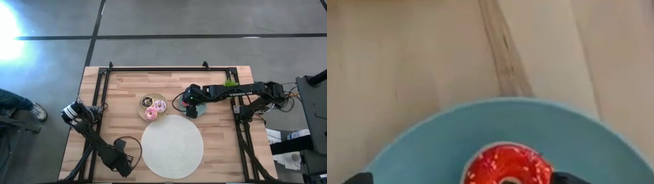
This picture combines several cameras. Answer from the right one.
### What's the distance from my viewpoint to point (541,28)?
about 23.8 cm

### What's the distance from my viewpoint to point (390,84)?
about 20.7 cm

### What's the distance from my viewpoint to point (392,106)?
about 20.4 cm

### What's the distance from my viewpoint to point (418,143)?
about 19.6 cm

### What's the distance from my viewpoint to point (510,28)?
about 23.2 cm

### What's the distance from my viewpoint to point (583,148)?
about 21.5 cm

